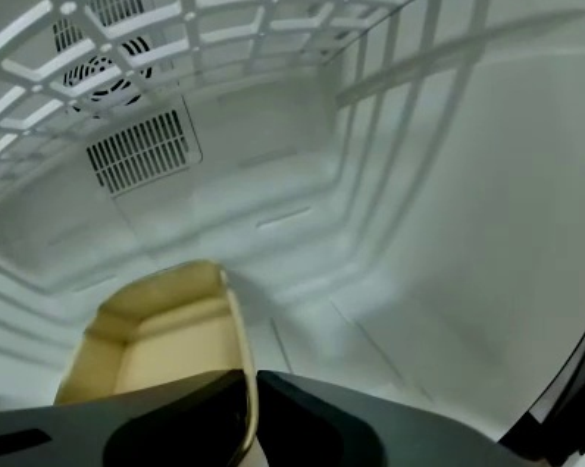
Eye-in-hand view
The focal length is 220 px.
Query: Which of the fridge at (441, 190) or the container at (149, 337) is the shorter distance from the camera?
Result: The fridge sits closer.
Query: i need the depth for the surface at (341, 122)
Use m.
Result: Close to 0.189m.
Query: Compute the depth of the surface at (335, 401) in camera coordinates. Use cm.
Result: Somewhere near 6.7cm.
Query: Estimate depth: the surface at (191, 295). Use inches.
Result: I'd say 7.0in.
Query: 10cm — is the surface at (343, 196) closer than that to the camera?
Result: No
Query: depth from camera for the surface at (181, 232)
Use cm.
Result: It's 19.4cm away.
